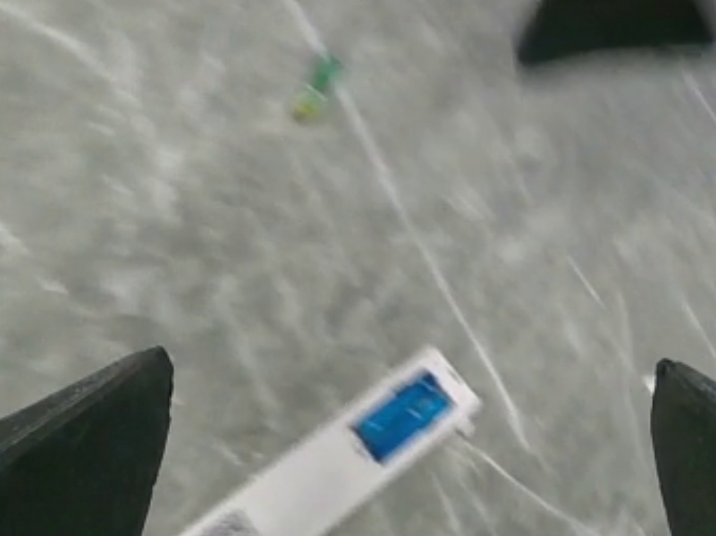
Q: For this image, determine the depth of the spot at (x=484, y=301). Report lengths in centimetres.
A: Estimated at 41.9 cm.
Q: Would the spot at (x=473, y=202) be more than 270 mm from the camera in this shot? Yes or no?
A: Yes
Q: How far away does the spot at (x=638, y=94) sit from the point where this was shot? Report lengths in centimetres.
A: The depth is 50.6 cm.
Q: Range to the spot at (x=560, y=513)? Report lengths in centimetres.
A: About 38.0 cm.
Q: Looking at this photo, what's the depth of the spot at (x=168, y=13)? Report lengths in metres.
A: 0.455 m.
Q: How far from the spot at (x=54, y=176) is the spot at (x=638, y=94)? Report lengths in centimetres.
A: That's roughly 34.0 cm.
